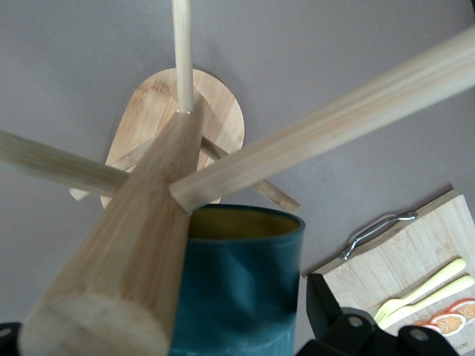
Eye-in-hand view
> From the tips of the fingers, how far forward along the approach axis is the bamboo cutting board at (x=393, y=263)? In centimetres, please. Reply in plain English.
Approximately 24 cm.
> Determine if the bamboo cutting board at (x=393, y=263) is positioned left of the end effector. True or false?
False.
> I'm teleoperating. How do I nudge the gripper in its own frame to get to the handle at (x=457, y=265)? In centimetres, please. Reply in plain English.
Shift 32 cm right, 8 cm down and 24 cm forward.
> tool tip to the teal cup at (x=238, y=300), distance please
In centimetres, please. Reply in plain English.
My estimate: 6 cm.
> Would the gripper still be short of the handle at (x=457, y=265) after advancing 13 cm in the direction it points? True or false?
True.
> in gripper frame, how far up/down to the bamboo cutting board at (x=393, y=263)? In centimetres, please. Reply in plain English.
Shift 8 cm down.
